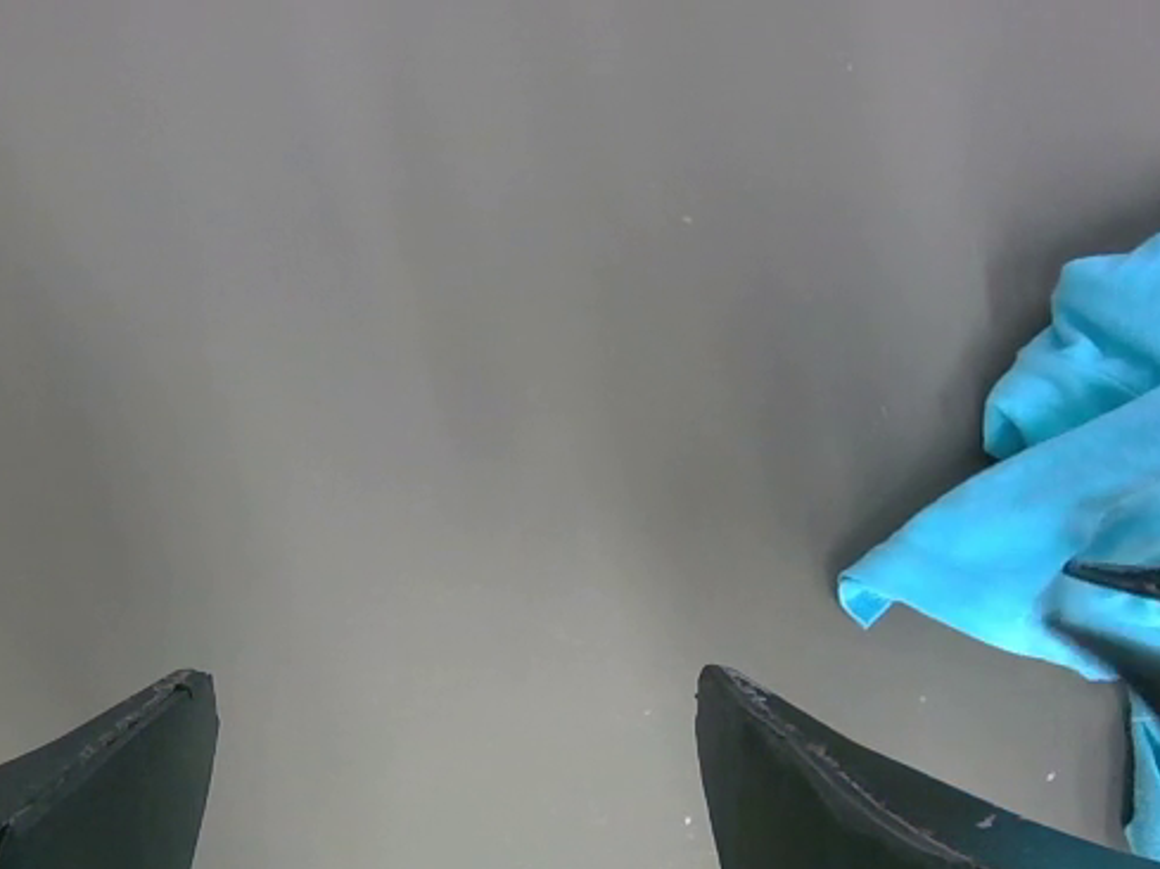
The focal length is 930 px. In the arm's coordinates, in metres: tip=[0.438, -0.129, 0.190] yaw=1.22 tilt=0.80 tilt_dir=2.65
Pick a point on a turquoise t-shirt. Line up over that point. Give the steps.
Turquoise t-shirt: at (1075, 523)
Going straight down, the gripper lands at: (389, 588)
Offset right in the image ≈ 0.214 m
Offset up in the image ≈ 0.022 m
Image right, in the arm's axes = (cos(yaw), sin(yaw)) = (cos(1.22), sin(1.22)) = (0.344, 0.939)
Image up, in the arm's axes = (-sin(yaw), cos(yaw)) = (-0.939, 0.344)
Move = offset right · image right + offset up · image up = 0.214 · (0.344, 0.939) + 0.022 · (-0.939, 0.344) = (0.053, 0.209) m
Target = tip + move = (0.438, -0.129) + (0.053, 0.209) = (0.491, 0.080) m
Distance to move = √(0.053² + 0.209²) = 0.216 m
Lined up before the move (within 0.02 m)? 0.216 ≥ 0.02, so no
